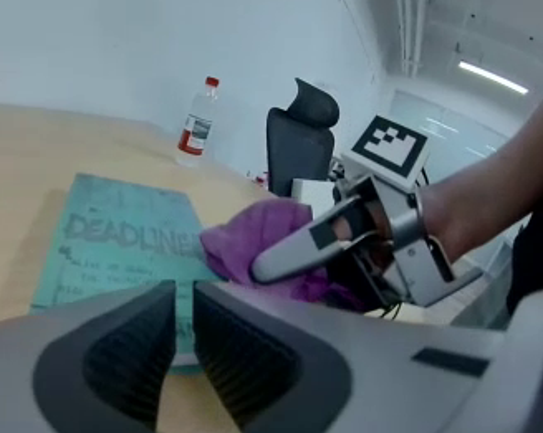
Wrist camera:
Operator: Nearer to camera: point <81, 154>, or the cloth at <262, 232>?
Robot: cloth at <262, 232>
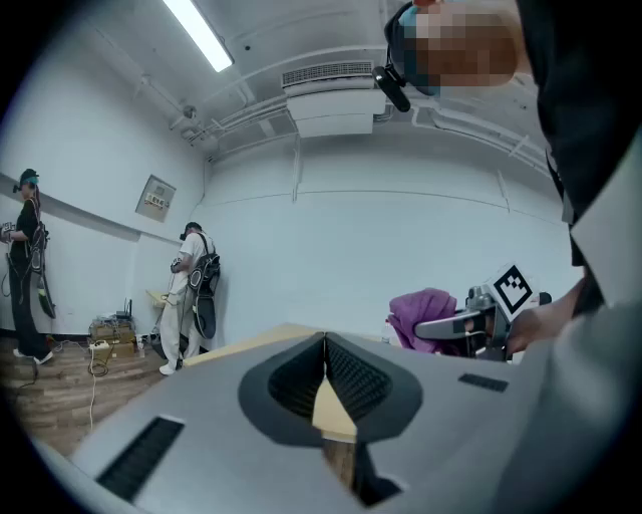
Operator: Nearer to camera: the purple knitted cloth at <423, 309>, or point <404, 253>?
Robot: purple knitted cloth at <423, 309>
